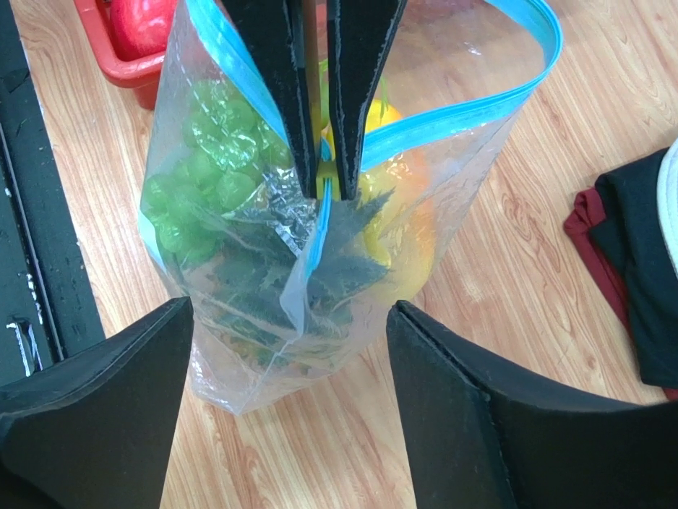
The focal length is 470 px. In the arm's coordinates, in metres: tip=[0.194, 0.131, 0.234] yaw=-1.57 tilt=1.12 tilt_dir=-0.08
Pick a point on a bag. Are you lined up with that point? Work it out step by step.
Bag: at (482, 55)
Spot straight below the gripper: (245, 346)
Error right in the image ≈ 0.222 m
Error up in the image ≈ 0.273 m
Image right, in the arm's axes = (cos(yaw), sin(yaw)) = (cos(-1.57), sin(-1.57)) = (0.001, -1.000)
Image up, in the arm's axes = (-sin(yaw), cos(yaw)) = (1.000, 0.001)
Move = error right × image right + error up × image up = 0.222 × (0.001, -1.000) + 0.273 × (1.000, 0.001) = (0.273, -0.222) m
Goal = tip + move = (0.194, 0.131) + (0.273, -0.222) = (0.467, -0.091) m
Length of the move = √(0.273² + (-0.222)²) = 0.352 m
Lined up (within 0.02 m)? 0.352 ≥ 0.02, so no
